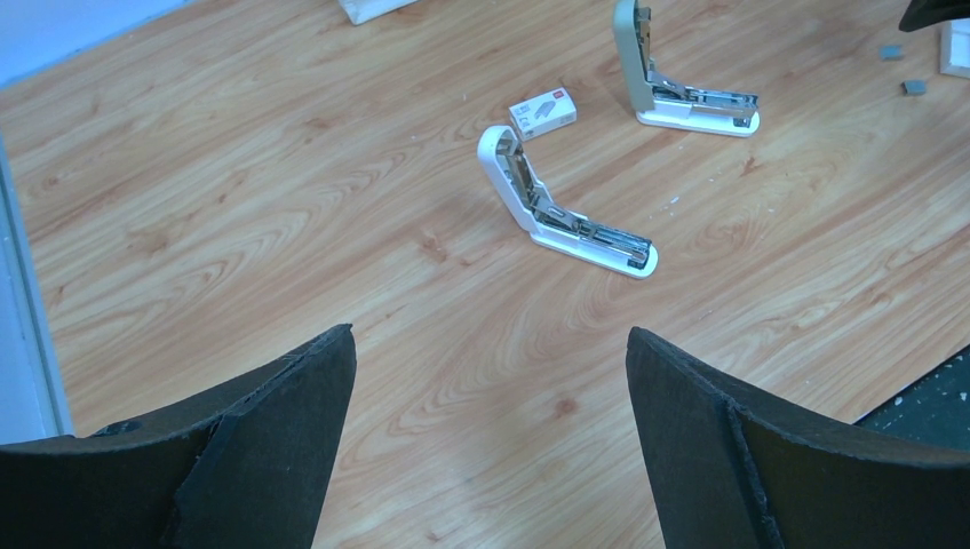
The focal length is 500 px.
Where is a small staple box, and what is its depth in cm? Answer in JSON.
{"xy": [543, 113], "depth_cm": 44.3}
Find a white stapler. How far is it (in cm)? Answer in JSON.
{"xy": [561, 229], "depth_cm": 38.8}
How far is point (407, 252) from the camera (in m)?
0.424
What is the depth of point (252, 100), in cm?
49.6
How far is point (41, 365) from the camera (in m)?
0.439
